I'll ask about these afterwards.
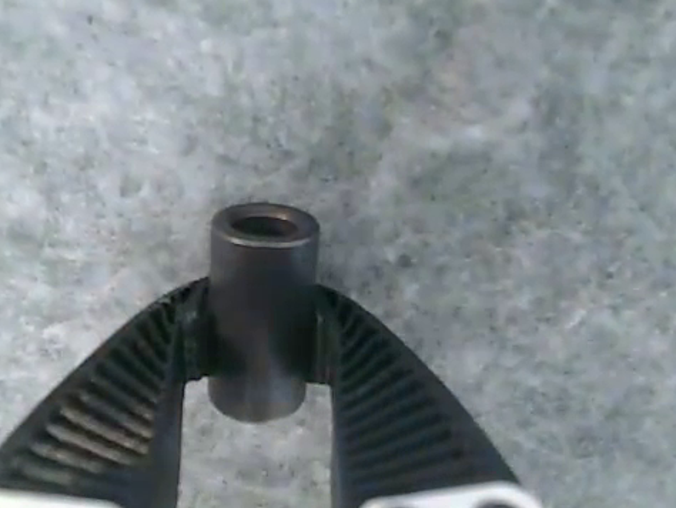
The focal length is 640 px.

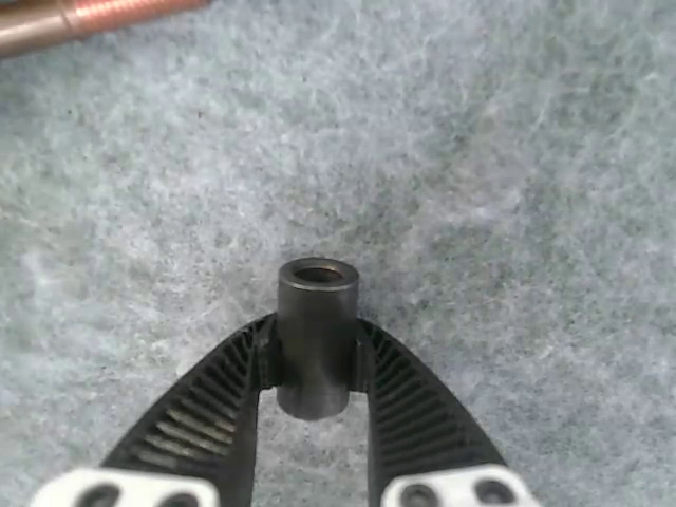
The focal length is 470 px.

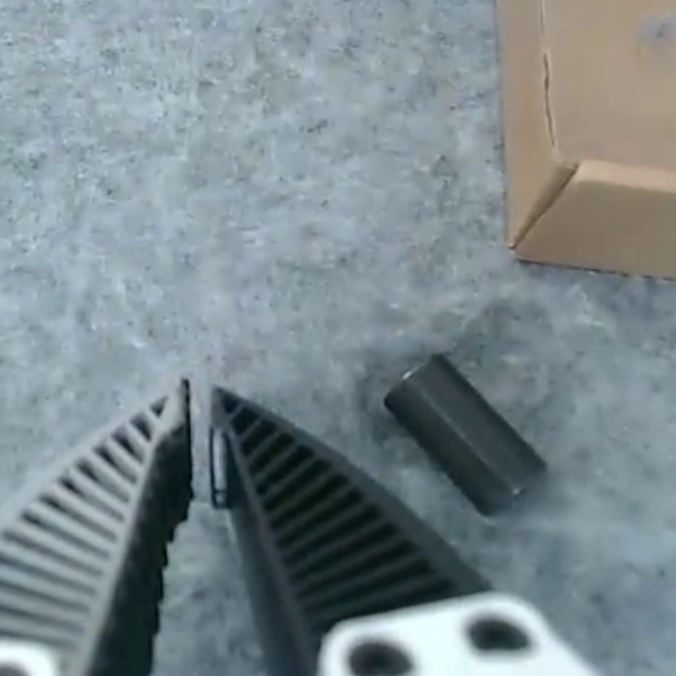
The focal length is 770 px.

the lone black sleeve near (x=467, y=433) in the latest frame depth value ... 16.1 cm
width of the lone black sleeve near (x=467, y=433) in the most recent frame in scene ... 1.7 cm
